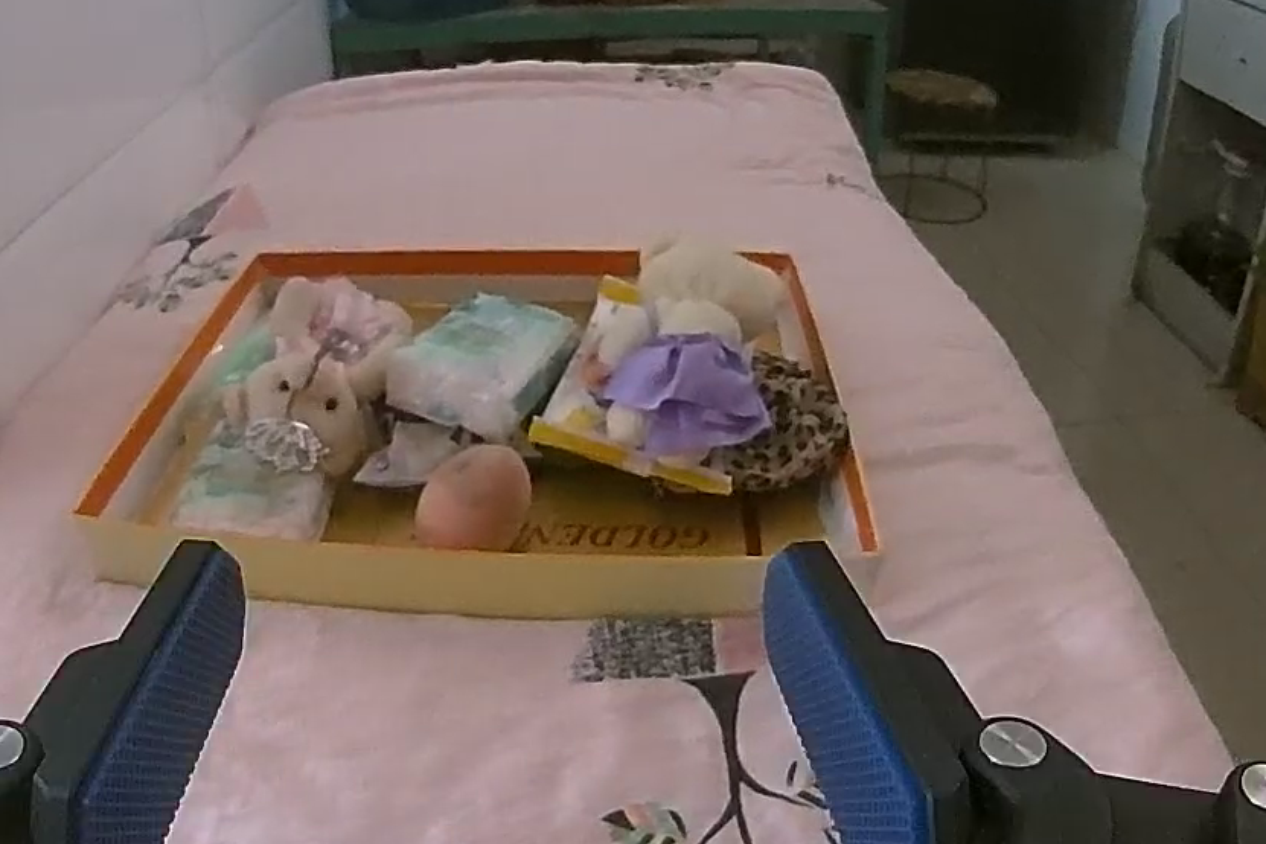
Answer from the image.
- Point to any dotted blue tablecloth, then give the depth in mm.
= Not found
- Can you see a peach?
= Yes
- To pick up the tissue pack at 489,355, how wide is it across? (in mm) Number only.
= 61
